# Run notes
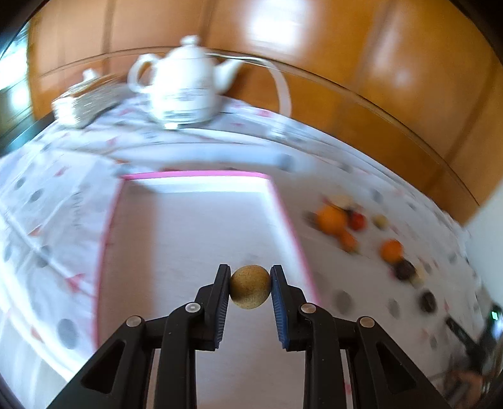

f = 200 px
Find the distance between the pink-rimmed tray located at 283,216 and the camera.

about 21.5 cm

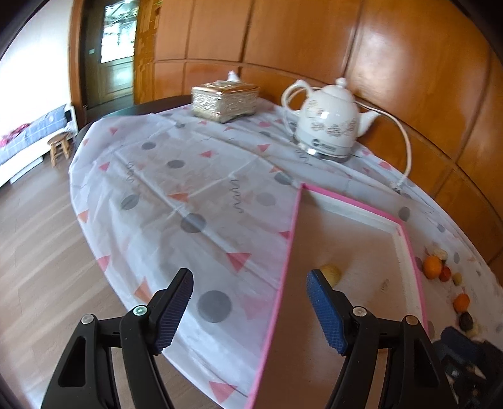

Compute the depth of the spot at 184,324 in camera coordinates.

about 14.4 cm

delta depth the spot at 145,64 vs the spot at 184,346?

about 136.0 cm

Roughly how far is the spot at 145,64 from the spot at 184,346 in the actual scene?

about 240.1 cm

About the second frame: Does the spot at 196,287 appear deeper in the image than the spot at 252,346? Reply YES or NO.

YES

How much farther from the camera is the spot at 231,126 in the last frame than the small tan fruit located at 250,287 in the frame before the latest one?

36.5 cm

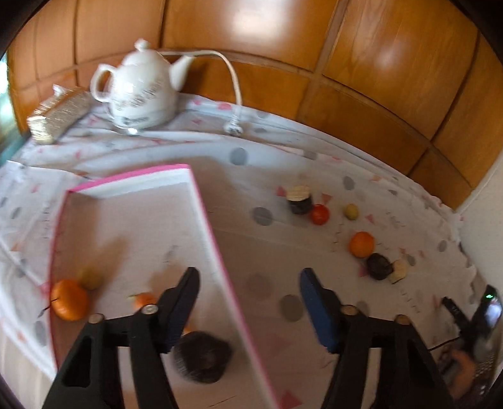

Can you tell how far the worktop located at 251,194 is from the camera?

about 27.6 cm

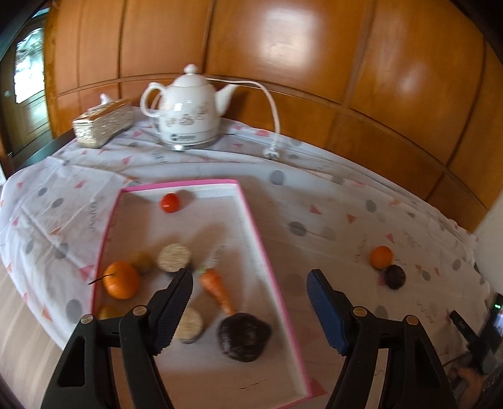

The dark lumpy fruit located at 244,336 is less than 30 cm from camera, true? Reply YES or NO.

YES

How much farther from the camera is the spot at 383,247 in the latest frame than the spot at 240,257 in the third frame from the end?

6.0 cm

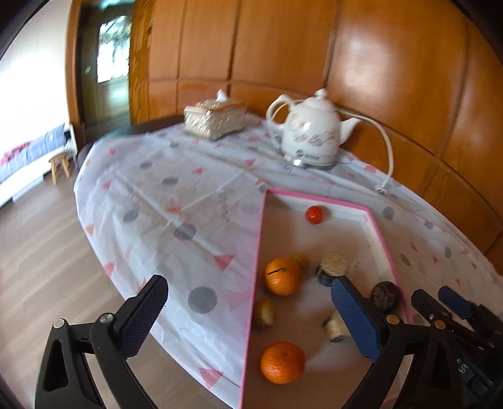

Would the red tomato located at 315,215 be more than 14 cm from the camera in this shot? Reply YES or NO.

YES

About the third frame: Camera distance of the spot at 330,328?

about 6.2 cm

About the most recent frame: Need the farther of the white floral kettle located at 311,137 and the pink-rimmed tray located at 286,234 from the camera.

the white floral kettle

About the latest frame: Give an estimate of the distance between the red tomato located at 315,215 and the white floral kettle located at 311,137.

about 22.0 cm

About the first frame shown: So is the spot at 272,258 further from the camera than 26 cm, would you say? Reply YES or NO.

NO

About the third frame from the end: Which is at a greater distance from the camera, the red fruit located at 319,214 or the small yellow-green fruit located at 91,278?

the red fruit

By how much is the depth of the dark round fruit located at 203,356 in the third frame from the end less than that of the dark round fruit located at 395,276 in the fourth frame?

11.7 cm

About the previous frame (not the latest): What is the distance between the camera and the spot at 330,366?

about 14.2 cm

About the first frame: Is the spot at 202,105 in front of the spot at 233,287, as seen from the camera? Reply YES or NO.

NO

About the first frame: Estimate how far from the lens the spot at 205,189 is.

about 24.9 cm

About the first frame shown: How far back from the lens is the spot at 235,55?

about 37.6 cm

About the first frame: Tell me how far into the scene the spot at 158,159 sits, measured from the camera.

about 27.5 cm

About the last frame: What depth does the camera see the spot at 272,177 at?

about 39.1 cm

